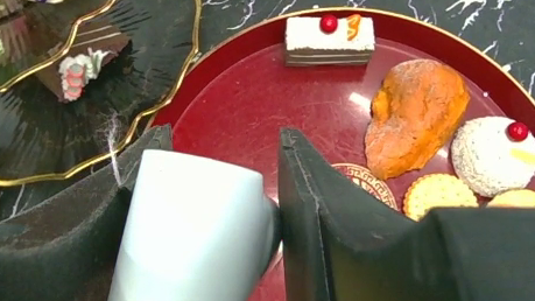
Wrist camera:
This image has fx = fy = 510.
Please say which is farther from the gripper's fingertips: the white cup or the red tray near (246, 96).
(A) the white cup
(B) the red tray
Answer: (B)
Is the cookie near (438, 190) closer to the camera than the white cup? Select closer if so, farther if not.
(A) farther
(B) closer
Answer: (A)
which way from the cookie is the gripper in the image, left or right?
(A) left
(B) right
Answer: (A)
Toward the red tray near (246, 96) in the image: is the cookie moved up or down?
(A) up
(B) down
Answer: (A)
